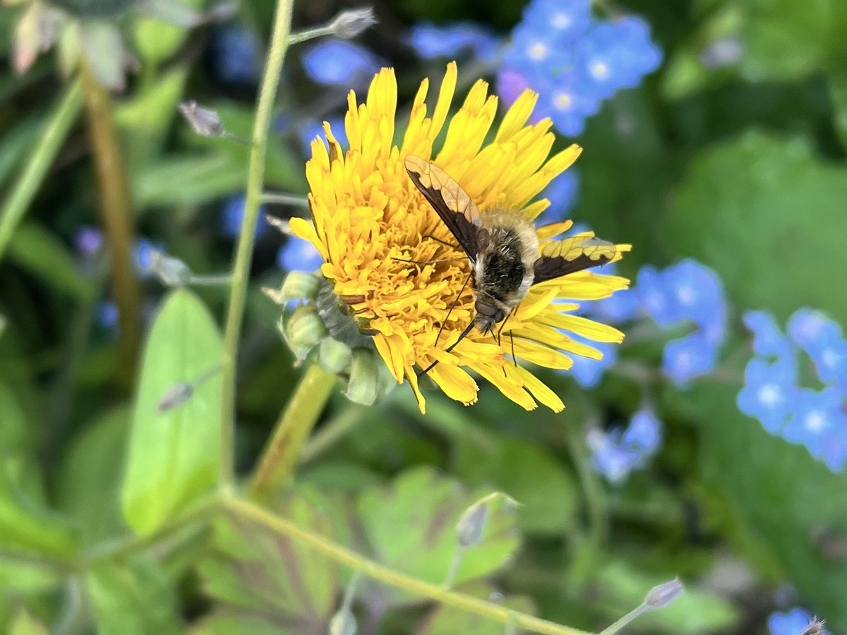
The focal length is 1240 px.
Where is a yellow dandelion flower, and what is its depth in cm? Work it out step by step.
Location: (423, 253)
Opposite edges: (354, 93), (557, 410)
Apparent size = √((557 − 354)² + (410 − 93)²) = 376 px
Real size ≈ 3.3 cm
Distance = focal length × real size ÷ apparent size = 1240 × 3.3 ÷ 376 = 10.9 cm
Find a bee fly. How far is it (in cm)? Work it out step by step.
Location: (500, 247)
Opposite edges: (406, 169), (550, 279)
Apparent size = √((550 − 406)² + (279 − 169)²) = 181 px
Real size ≈ 1.7 cm
Distance = focal length × real size ÷ apparent size = 1240 × 1.7 ÷ 181 = 11.6 cm
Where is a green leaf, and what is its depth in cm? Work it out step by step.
Location: (178, 429)
Opposite edges: (155, 529), (192, 293)
Apparent size = √((192 − 155)² + (529 − 293)²) = 239 px
Real size ≈ 2.8 cm
Distance = focal length × real size ÷ apparent size = 1240 × 2.8 ÷ 239 = 14.5 cm
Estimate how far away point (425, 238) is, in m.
0.115
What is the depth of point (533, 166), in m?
0.114
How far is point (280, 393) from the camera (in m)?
0.191
